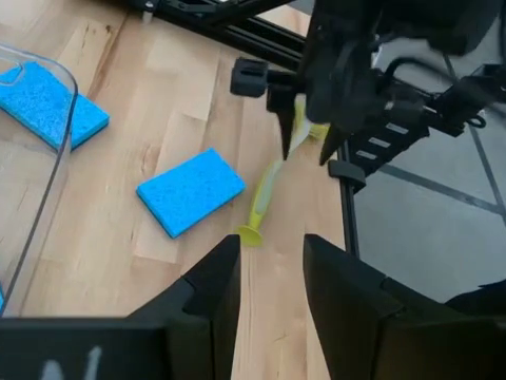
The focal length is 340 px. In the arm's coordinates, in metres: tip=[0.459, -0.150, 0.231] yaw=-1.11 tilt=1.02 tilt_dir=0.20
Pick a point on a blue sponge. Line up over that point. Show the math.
Blue sponge: pixel (35, 99)
Spot straight below the gripper: (149, 364)
Offset right in the image ≈ -0.156 m
Offset up in the image ≈ 0.227 m
Image right, in the arm's axes = (cos(yaw), sin(yaw)) = (cos(-1.11), sin(-1.11)) = (0.445, -0.896)
Image up, in the arm's axes = (-sin(yaw), cos(yaw)) = (0.896, 0.445)
Move = offset right × image right + offset up × image up = -0.156 × (0.445, -0.896) + 0.227 × (0.896, 0.445) = (0.134, 0.241) m
Target = tip + move = (0.459, -0.150) + (0.134, 0.241) = (0.593, 0.091) m
Length of the move = √(0.134² + 0.241²) = 0.276 m
Lined up before moving (within 0.02 m)? 0.276 ≥ 0.02, so no
